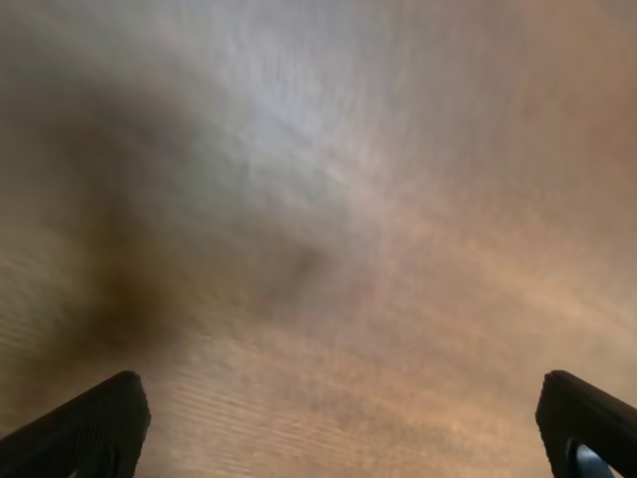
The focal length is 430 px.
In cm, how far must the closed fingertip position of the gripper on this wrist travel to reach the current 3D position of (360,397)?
8.6

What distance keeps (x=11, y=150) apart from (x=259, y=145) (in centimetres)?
6.6

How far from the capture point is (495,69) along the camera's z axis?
16.0cm

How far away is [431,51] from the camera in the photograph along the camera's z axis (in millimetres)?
149

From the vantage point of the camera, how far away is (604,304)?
217 millimetres

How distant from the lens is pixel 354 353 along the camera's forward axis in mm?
170

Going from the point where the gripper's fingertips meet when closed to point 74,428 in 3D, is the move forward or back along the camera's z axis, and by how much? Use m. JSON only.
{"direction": "back", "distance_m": 0.019}

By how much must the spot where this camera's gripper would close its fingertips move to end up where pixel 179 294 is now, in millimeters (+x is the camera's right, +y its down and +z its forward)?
(-47, -19, 42)

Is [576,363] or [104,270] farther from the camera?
[576,363]

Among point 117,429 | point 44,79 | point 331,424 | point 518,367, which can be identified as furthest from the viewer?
point 518,367

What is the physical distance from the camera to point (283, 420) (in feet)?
0.54

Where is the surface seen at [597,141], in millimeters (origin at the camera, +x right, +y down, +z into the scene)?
(125, -44, 188)

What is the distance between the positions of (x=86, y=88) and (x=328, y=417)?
142mm

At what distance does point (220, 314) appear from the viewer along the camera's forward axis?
0.14 metres

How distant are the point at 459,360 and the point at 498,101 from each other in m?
0.11

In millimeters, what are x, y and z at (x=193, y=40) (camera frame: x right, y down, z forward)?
(-36, -57, 123)

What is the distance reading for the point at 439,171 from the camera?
0.16 meters

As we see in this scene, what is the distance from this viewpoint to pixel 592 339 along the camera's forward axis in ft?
0.72

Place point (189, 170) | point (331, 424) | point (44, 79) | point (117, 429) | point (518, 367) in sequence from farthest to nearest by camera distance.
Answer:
point (518, 367), point (331, 424), point (189, 170), point (44, 79), point (117, 429)

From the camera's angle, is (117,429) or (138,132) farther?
(138,132)

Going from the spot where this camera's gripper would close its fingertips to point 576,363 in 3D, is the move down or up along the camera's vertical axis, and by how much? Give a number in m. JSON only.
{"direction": "down", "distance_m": 0.030}

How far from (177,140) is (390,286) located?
9.3 cm

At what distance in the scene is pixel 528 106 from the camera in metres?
0.17

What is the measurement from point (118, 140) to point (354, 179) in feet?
0.25

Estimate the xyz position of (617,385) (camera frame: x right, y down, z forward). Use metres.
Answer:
(0.173, 0.085, 0.241)

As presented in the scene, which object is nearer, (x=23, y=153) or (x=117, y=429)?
(x=117, y=429)

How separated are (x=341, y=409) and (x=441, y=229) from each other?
0.08 metres
